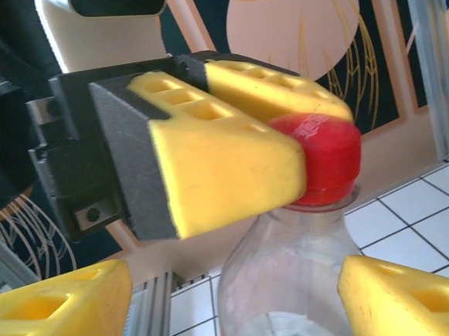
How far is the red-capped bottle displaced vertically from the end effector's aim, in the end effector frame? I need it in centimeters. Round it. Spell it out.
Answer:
one centimetre down
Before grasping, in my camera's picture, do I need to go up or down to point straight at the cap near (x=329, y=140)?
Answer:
up
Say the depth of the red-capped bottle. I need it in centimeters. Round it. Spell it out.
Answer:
ten centimetres
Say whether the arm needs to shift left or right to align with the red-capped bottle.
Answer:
right
